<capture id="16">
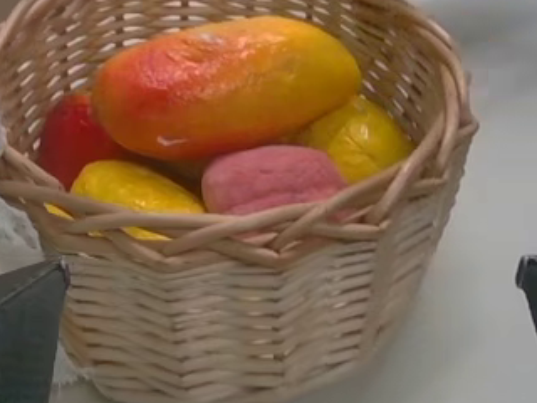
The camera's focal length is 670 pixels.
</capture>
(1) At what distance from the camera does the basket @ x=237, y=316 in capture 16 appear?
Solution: 20.4 cm
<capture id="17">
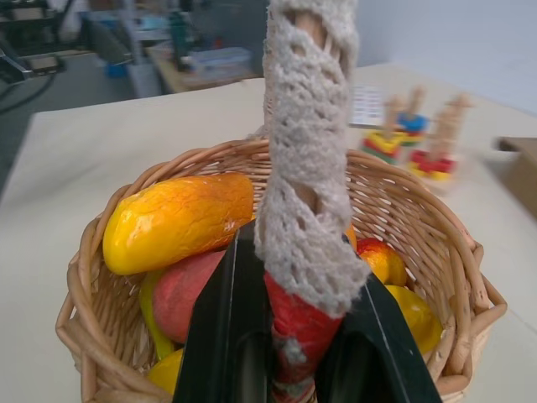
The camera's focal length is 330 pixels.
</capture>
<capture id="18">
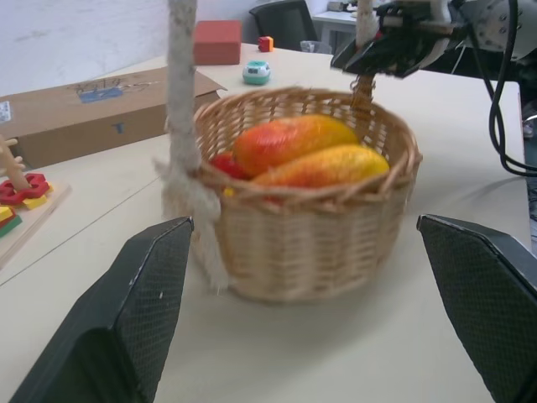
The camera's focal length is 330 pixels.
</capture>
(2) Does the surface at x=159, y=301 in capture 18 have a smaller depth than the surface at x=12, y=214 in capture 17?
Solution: yes
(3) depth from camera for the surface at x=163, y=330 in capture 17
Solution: 17.8 cm
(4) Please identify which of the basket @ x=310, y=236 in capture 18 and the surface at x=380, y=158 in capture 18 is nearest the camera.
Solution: the basket @ x=310, y=236 in capture 18
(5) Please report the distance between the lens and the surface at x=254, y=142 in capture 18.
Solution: 27.1 cm
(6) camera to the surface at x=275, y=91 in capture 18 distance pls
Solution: 32.5 cm
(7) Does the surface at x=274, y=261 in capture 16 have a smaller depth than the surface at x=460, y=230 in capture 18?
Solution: no
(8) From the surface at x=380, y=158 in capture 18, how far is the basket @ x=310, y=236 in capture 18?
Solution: 9.8 cm
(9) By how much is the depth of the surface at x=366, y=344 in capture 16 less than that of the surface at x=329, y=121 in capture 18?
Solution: 3.8 cm
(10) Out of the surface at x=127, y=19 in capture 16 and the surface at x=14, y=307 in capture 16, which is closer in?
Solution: the surface at x=14, y=307 in capture 16
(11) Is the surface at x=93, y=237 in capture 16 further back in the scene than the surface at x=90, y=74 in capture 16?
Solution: no
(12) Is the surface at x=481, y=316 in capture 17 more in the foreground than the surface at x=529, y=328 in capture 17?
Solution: yes
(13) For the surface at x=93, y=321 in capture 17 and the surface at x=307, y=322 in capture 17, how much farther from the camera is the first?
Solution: 7.9 cm
